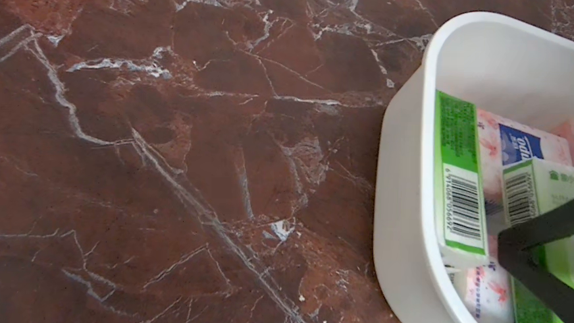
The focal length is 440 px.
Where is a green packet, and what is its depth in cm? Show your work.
Position in the image: (458, 177)
Opposite edges: (450, 95), (464, 267)
Apparent span = √((464 - 450)² + (267 - 95)²) = 173 px
Actual span ≈ 7.7 cm
Depth = focal length × actual span / apparent span = 440 × 7.7 / 173 = 19.6 cm
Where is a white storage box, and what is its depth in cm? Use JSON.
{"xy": [524, 73], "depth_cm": 25.7}
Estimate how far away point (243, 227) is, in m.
0.227
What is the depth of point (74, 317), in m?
0.194
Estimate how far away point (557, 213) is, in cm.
17.7
